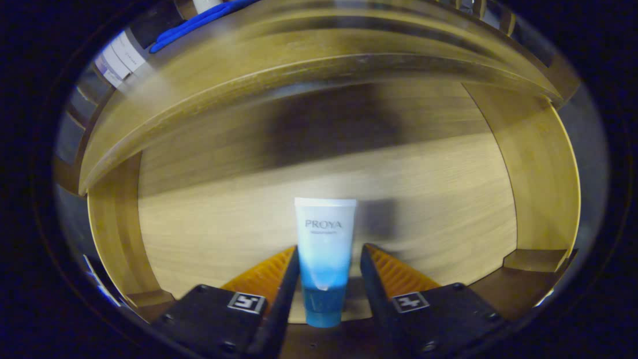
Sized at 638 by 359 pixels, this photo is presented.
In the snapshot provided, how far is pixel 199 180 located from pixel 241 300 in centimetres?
14.2

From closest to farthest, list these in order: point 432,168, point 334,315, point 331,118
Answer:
point 334,315
point 432,168
point 331,118

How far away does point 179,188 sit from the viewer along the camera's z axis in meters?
0.158

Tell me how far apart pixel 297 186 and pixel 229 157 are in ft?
0.241

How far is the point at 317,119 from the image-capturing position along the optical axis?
0.153 m

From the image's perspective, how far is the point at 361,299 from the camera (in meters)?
0.120

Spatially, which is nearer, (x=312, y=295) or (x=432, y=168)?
(x=312, y=295)

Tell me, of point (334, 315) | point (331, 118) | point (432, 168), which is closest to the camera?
point (334, 315)

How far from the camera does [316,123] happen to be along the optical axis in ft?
0.501

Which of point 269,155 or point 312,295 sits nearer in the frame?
point 312,295

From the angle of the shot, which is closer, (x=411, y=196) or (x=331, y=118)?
(x=411, y=196)

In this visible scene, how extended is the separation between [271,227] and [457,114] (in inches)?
8.33

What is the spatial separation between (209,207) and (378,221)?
0.148 metres

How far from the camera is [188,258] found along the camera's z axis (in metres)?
0.144

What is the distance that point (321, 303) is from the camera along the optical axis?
104mm

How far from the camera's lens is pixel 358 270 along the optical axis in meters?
0.126

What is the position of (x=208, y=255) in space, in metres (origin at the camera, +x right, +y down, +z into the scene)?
(-0.109, 0.085, 0.142)

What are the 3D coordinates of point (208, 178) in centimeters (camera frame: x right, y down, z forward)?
(-10.7, -0.1, 15.6)

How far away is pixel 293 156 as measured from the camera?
0.149 meters

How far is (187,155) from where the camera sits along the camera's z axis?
165 mm

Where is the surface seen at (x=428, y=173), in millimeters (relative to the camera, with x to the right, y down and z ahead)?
(88, -5, 131)

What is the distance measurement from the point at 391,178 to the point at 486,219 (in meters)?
0.109

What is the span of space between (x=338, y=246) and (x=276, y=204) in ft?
0.207
